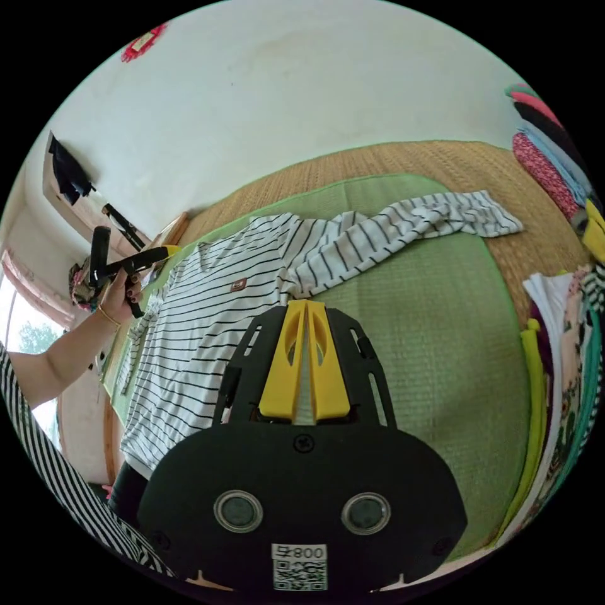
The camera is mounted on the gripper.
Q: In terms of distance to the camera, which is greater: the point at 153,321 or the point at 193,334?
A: the point at 153,321
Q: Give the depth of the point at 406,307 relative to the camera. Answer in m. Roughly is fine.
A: 0.22 m
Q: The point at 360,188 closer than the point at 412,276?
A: no
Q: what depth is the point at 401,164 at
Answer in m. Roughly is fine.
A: 0.39 m
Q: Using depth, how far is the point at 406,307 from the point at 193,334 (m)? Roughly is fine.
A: 0.43 m
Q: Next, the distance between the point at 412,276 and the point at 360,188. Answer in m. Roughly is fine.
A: 0.30 m
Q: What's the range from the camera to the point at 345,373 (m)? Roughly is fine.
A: 0.07 m
